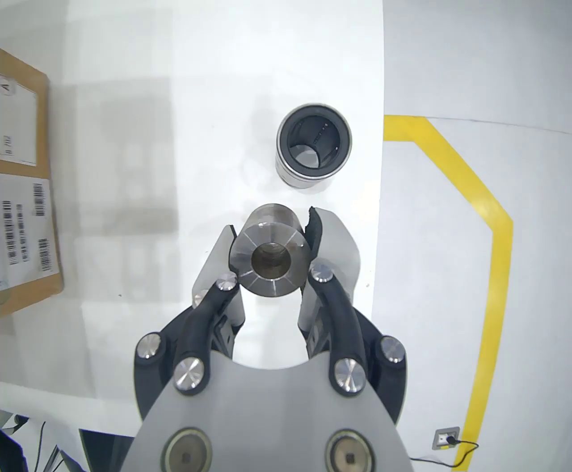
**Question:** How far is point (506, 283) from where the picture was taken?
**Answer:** It's about 32.2in away.

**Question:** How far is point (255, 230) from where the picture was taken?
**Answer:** It's about 3.8in away.

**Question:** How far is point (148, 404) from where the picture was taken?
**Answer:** It's about 2.4in away.

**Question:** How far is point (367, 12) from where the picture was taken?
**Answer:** It's about 7.6in away.

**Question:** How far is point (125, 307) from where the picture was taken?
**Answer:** It's about 8.8in away.

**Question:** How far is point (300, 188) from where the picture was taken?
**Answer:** It's about 8.2in away.

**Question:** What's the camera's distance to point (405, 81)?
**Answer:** Depth: 30.2in.

